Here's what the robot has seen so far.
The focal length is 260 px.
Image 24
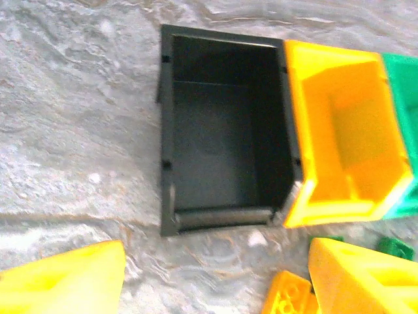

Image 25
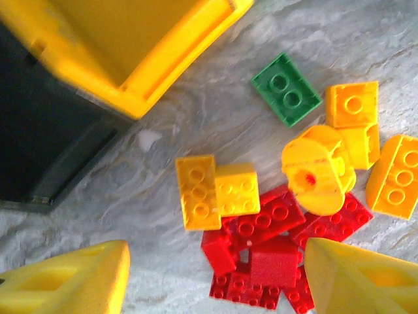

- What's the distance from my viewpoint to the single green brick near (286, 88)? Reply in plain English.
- The camera depth at the single green brick near (286, 88) is 0.196 m.
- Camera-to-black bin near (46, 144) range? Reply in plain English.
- The z-distance from the camera to the black bin near (46, 144) is 0.237 m.
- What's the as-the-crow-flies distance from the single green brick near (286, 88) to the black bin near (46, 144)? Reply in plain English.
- The segment joining the single green brick near (286, 88) and the black bin near (46, 144) has a length of 0.219 m.
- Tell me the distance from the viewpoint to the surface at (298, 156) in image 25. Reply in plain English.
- The surface at (298, 156) in image 25 appears at a camera distance of 0.190 m.
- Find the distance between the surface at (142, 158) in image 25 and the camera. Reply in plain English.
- The depth of the surface at (142, 158) in image 25 is 0.236 m.
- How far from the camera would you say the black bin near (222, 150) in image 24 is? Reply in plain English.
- In camera coordinates, the black bin near (222, 150) in image 24 has a depth of 0.288 m.
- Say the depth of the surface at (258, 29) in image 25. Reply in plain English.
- The surface at (258, 29) in image 25 appears at a camera distance of 0.206 m.
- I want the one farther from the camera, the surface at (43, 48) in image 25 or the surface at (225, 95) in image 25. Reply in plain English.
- Out of the surface at (43, 48) in image 25 and the surface at (225, 95) in image 25, the one further from the camera is the surface at (225, 95) in image 25.
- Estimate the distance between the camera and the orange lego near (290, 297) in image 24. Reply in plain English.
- The orange lego near (290, 297) in image 24 lies at roughly 0.253 m from the camera.
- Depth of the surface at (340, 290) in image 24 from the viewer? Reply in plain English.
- As far as I can tell, the surface at (340, 290) in image 24 is 0.070 m from the camera.
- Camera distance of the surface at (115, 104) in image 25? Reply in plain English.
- The distance between the camera and the surface at (115, 104) in image 25 comes out to 0.176 m.
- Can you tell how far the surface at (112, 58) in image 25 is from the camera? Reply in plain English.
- The z-distance from the camera to the surface at (112, 58) in image 25 is 0.213 m.
